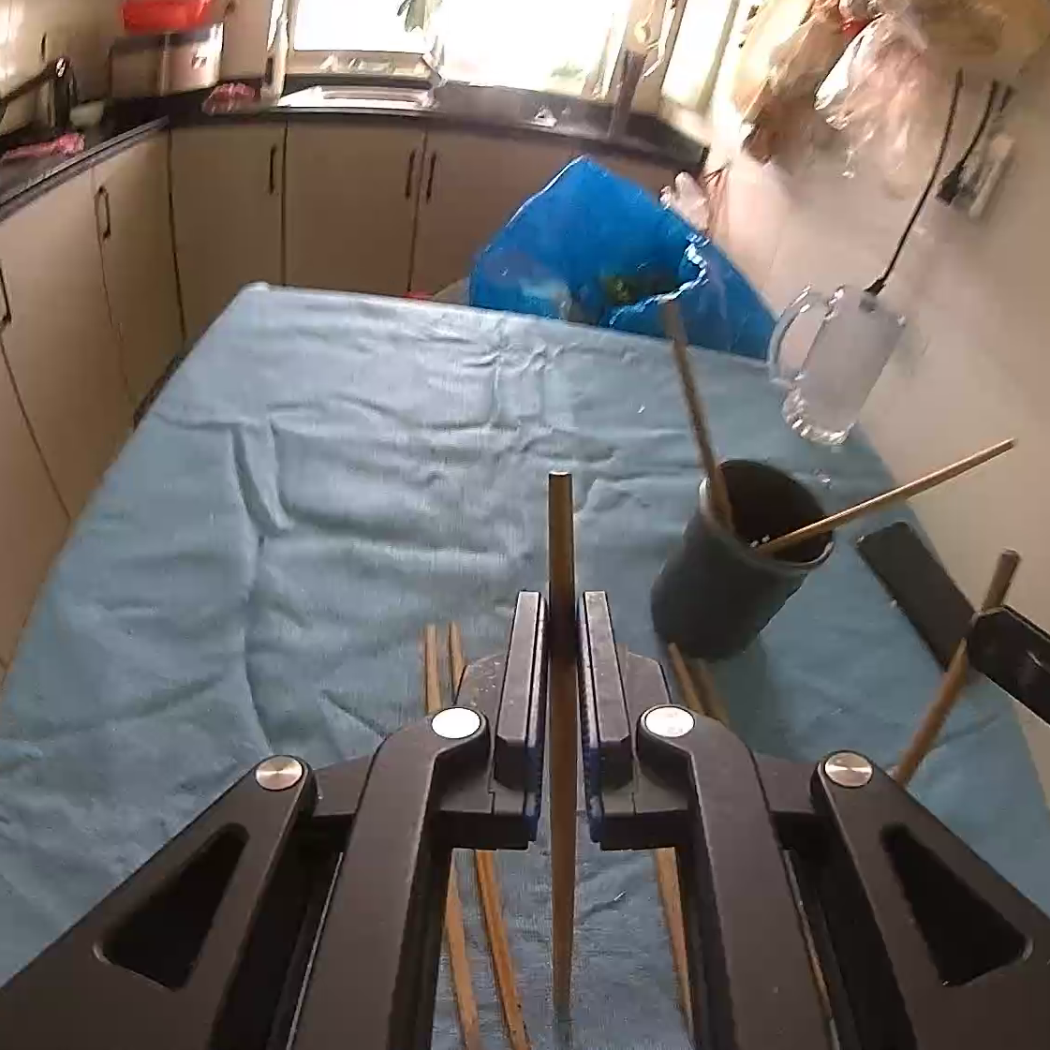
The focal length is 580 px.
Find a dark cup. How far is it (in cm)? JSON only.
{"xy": [716, 592], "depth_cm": 30.0}
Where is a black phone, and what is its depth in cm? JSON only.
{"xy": [897, 558], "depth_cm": 43.9}
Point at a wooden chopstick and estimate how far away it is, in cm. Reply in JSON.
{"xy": [820, 528], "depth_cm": 29.9}
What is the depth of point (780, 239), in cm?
99.4
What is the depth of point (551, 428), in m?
0.475
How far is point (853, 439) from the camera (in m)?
0.586
